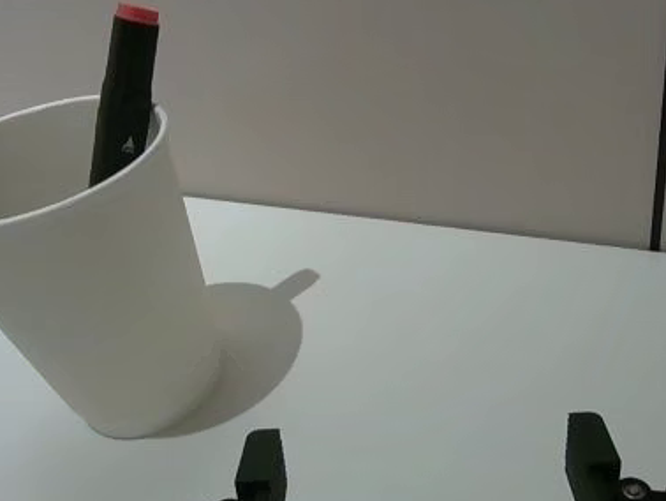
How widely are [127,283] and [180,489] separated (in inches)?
3.08

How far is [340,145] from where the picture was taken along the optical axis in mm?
366

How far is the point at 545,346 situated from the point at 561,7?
132 millimetres

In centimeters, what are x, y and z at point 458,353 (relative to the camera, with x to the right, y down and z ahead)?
(5.0, 4.0, 26.9)

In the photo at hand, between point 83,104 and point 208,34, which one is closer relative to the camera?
point 83,104

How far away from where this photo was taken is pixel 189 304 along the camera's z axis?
27.7 centimetres

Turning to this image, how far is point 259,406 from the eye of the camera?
278 mm

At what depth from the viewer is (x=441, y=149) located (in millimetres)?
332

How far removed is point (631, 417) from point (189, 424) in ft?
0.551

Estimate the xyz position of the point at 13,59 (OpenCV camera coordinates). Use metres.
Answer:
(-0.198, -0.120, 0.454)

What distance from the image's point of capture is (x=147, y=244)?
25.0cm

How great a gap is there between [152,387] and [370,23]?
180 mm

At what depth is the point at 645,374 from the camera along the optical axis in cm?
24.2

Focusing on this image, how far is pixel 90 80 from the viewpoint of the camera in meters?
0.432

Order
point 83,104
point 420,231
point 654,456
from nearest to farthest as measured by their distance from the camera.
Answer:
1. point 654,456
2. point 83,104
3. point 420,231

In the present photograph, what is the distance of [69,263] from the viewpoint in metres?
0.232

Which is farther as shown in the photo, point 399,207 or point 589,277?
point 399,207

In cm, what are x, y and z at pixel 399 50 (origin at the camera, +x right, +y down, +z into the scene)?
(3.0, -9.1, 31.1)

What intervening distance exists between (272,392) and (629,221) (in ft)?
0.576

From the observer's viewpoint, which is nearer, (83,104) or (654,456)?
(654,456)

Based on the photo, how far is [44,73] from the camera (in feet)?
1.469

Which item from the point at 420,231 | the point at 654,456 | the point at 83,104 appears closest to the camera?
the point at 654,456

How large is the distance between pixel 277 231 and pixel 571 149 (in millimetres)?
153
